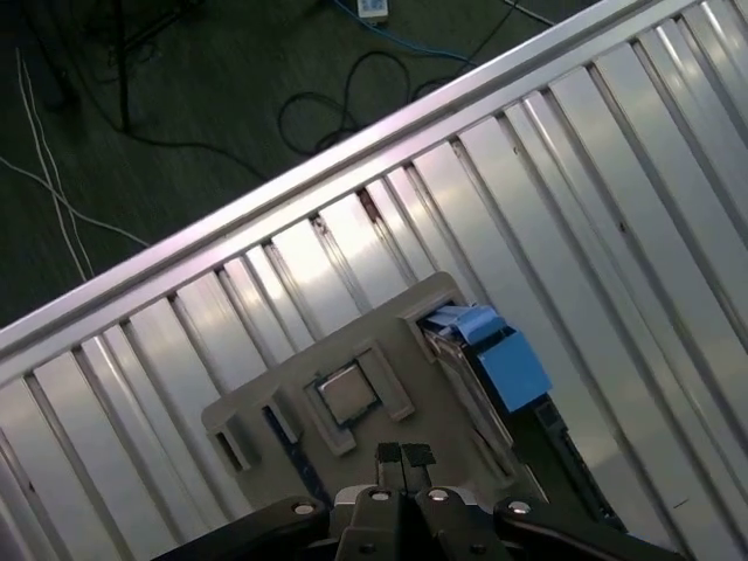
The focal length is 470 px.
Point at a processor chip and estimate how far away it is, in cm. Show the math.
Location: (344, 394)
Opposite edges: (335, 373), (360, 415)
Apparent span = sqrt((360 - 335)^2 + (415 - 373)^2) = 49 px
Actual span: about 3.4 cm
Depth = focal length * actual span / apparent span = 470 * 3.4 / 49 = 32.6 cm
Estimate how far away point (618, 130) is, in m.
0.350
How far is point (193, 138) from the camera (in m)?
1.189
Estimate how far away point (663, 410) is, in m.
0.344
